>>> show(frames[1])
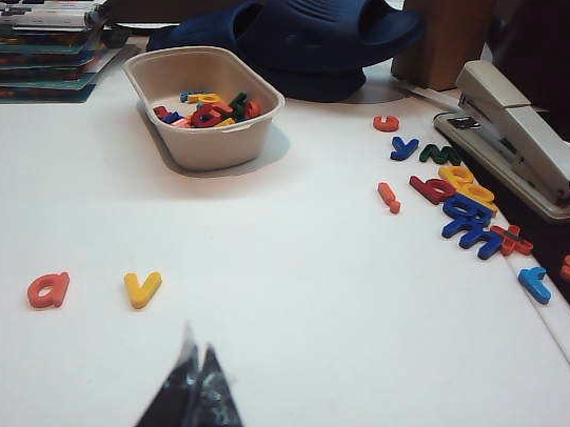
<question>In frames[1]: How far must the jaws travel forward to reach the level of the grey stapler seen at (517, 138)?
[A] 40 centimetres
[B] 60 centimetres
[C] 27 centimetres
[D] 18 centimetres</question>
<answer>[C] 27 centimetres</answer>
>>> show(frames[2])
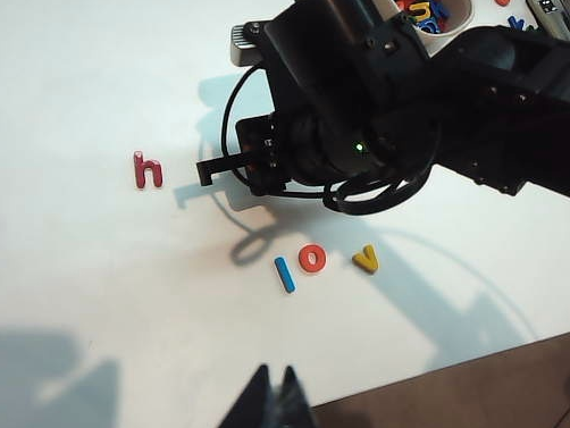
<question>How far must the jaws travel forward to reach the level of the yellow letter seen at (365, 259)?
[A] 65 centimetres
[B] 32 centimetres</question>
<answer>[B] 32 centimetres</answer>
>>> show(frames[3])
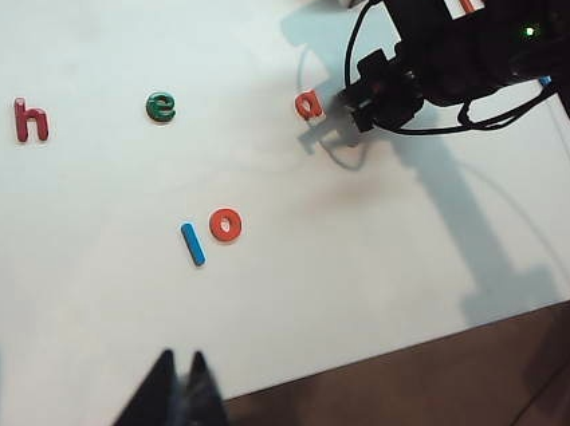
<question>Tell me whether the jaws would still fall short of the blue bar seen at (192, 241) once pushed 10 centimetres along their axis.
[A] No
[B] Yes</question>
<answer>[B] Yes</answer>
